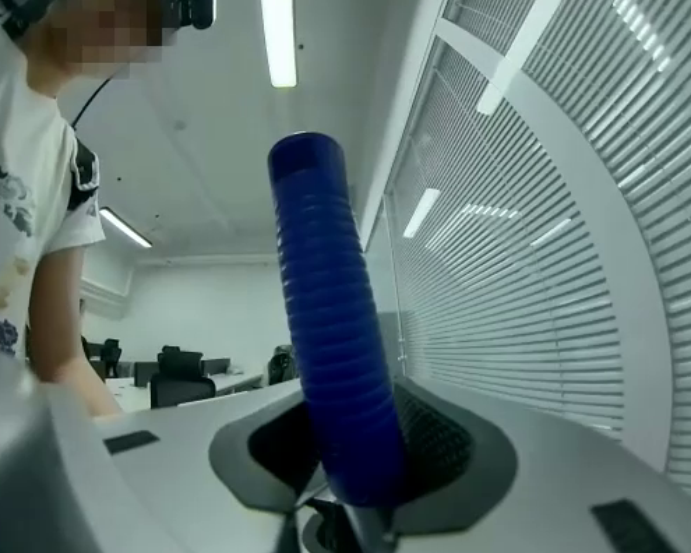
Judging by eye, pixel (x=200, y=225) is 377 cm from the camera.
From where the picture was taken, pixel (x=270, y=316) is about 399 cm away.
Pixel (x=314, y=92) lies at roughly 193 cm from the camera.
